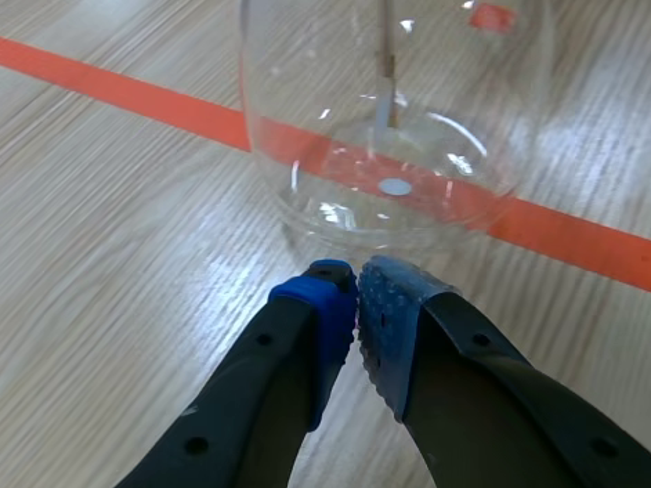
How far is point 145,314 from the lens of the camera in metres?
0.19

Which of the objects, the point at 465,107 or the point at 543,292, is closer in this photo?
the point at 543,292

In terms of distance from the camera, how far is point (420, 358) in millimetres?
104

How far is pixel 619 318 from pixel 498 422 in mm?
105

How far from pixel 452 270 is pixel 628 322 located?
54 millimetres

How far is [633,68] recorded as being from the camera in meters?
0.23

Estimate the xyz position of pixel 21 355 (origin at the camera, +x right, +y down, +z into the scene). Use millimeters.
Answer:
(-105, 39, 183)

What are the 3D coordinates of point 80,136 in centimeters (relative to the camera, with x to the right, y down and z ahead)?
(-11.5, -5.1, 25.3)

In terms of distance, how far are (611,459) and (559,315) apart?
0.11 m

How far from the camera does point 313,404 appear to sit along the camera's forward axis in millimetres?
109

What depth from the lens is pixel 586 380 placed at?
0.503 feet

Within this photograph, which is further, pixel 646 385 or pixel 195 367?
pixel 195 367

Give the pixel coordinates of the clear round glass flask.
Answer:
[393, 71]

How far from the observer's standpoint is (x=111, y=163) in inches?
9.34

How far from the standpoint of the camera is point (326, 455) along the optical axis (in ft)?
0.49

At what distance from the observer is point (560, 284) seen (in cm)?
17.3

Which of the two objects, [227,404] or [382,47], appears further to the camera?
[382,47]
